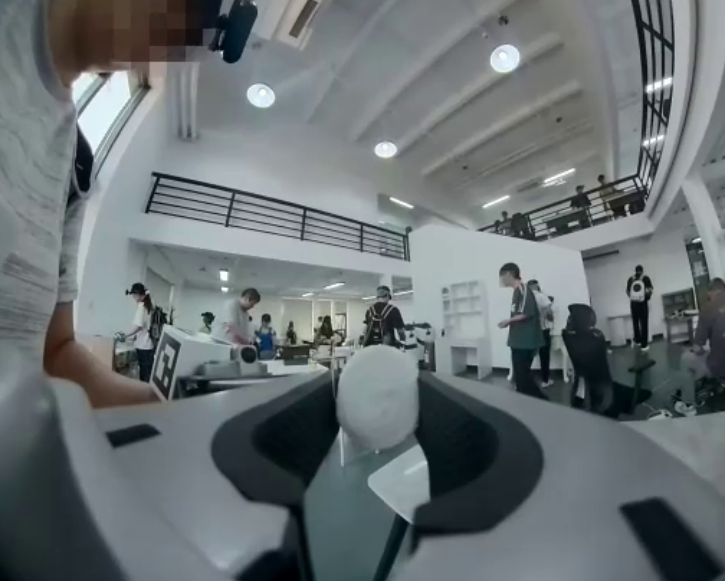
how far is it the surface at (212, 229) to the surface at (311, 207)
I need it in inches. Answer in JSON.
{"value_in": 89.1}

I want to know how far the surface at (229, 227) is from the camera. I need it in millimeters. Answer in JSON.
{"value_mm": 3872}

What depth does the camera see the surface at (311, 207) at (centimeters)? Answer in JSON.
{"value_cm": 494.6}

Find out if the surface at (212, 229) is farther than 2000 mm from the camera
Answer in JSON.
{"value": true}

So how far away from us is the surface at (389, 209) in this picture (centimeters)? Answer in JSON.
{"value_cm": 705.1}

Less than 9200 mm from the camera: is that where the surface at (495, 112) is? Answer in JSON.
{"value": true}

